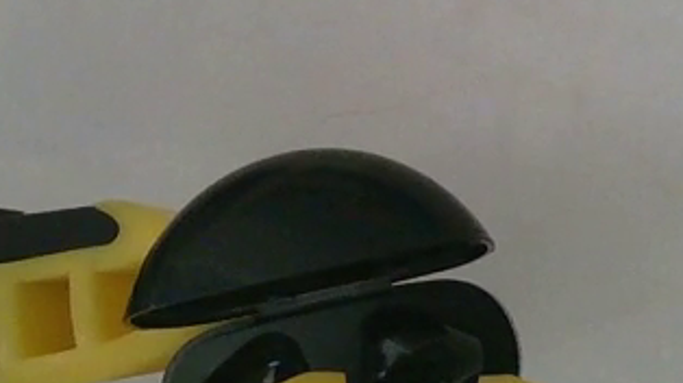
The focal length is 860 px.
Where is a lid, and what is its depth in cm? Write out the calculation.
Location: (325, 218)
Edge pixels: (143, 261), (449, 193)
Apparent span = √((449 - 143)² + (261 - 193)²) = 313 px
Physical span ≈ 3.9 cm
Depth = focal length · physical span / apparent span = 860 · 3.9 / 313 = 10.7 cm
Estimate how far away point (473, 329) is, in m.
0.113
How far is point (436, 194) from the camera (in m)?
0.106
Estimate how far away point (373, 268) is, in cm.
10.3
